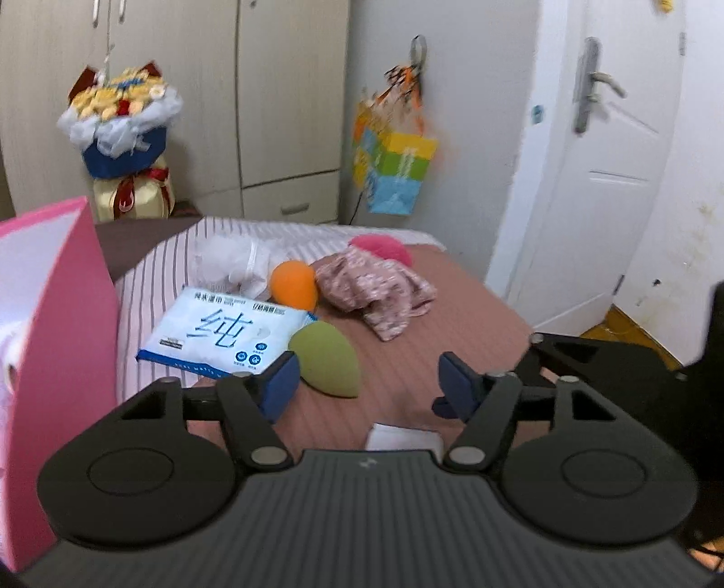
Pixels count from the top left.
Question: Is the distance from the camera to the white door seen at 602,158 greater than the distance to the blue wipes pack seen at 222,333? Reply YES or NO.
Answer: YES.

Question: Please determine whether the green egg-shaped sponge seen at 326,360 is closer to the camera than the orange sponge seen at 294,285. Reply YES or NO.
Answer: YES.

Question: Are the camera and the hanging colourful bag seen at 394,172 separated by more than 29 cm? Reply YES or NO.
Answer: YES.

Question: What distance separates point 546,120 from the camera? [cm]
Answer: Somewhere near 50.7 cm.

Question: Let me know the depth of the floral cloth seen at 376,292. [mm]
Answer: Approximately 240 mm.

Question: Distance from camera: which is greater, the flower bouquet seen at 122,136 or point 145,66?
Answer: That would be point 145,66.

